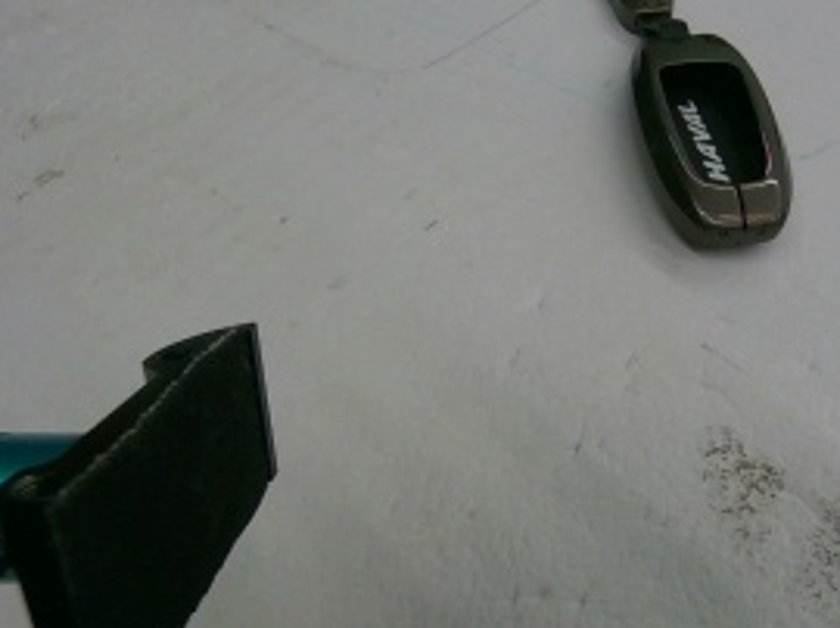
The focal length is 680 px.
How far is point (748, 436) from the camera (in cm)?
15.4
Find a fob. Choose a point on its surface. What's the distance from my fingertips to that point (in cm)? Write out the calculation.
Where the fingertips would meet: at (566, 361), depth ≈ 11.2 cm
Fob: at (714, 138), depth ≈ 19.3 cm
Ahead = object depth - fingertip depth = 19.3 - 11.2 = 8.1 cm
Right of the fingertips ≈ 4.9 cm
Down from the fingertips ≈ -5.9 cm
Straight-line distance = √(ahead² + right² + down²) = √(8.1² + 4.9² + (-5.9)²) = 11.2 cm
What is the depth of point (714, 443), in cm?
15.3
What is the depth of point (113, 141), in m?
0.223
